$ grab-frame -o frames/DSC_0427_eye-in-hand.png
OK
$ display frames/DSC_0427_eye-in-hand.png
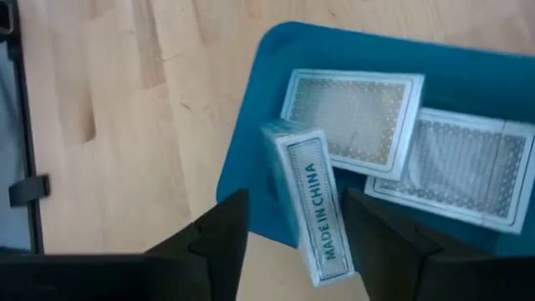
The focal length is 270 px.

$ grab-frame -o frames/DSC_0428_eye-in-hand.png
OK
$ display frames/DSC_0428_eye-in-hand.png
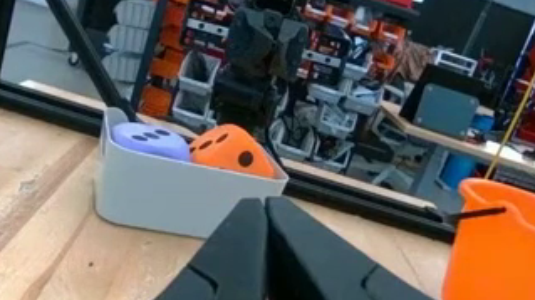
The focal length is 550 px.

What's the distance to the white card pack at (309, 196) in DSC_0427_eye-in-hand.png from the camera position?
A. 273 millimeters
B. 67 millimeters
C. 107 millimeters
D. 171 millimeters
C. 107 millimeters
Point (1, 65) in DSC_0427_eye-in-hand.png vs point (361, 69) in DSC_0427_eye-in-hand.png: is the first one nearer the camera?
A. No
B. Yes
A. No
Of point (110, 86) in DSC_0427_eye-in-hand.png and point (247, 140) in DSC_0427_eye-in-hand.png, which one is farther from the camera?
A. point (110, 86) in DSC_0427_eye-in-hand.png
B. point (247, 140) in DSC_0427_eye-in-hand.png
A. point (110, 86) in DSC_0427_eye-in-hand.png
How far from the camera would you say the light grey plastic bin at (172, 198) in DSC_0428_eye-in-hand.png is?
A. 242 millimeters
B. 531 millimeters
B. 531 millimeters
